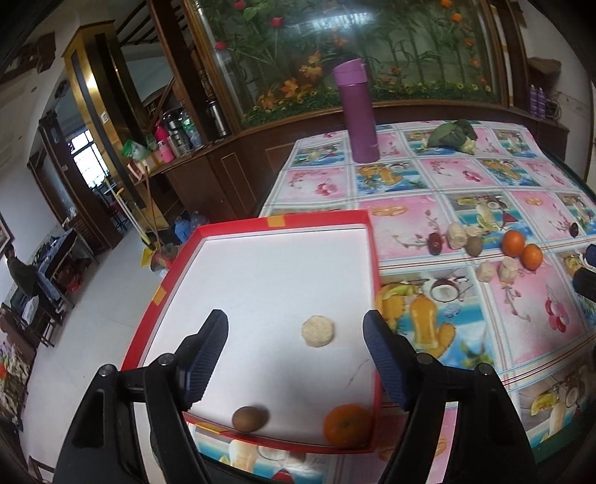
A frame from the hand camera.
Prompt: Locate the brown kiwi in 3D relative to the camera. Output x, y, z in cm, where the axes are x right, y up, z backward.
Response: (-3.5, -13.0, -14.3)

